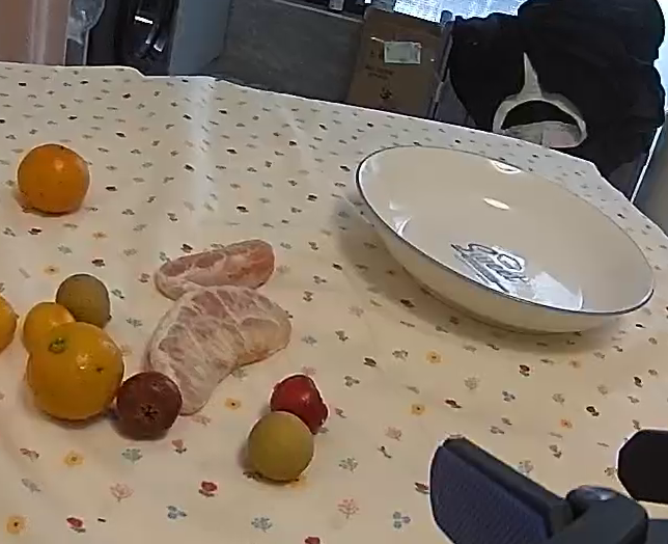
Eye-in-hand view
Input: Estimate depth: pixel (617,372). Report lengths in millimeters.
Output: I'd say 433 millimeters.
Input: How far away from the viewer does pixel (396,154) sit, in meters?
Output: Pixel (396,154) sits about 0.532 meters away.
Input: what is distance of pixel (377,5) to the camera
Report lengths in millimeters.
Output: Approximately 2796 millimeters.
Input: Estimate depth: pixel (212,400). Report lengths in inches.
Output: Close to 13.0 inches.
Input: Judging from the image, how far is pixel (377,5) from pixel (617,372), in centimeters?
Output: Approximately 258.6 centimeters.
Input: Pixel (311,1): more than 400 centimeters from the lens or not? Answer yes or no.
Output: no
